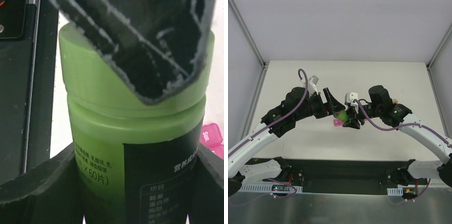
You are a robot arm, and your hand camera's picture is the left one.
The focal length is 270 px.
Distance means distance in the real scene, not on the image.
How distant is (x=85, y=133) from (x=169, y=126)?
0.091 ft

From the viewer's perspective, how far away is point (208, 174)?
0.302 feet

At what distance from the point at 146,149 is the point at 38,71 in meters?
0.351

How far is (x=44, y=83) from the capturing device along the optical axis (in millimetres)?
403

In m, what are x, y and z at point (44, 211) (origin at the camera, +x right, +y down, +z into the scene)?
(-0.019, 0.028, 0.078)

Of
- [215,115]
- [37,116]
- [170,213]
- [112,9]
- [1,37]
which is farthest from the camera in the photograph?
[1,37]

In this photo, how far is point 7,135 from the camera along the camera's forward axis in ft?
1.250

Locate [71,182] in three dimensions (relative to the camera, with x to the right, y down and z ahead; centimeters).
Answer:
(-1.5, 2.7, 10.6)

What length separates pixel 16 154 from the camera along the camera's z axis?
1.226ft

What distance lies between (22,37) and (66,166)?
366mm

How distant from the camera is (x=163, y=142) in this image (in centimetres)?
8.5

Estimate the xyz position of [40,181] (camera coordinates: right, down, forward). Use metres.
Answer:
(-0.022, 0.022, 0.087)

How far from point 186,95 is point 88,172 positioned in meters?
0.046

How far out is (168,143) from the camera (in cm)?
8.6

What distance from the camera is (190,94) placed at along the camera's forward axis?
80 mm

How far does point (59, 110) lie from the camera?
389 millimetres

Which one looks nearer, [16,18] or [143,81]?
[143,81]

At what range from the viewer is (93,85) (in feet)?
0.257

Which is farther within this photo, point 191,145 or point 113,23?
point 191,145

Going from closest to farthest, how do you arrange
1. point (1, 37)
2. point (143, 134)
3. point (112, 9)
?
point (112, 9)
point (143, 134)
point (1, 37)

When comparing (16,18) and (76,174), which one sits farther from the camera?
(16,18)

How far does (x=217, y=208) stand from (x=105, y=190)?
39 mm

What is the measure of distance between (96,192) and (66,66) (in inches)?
1.90
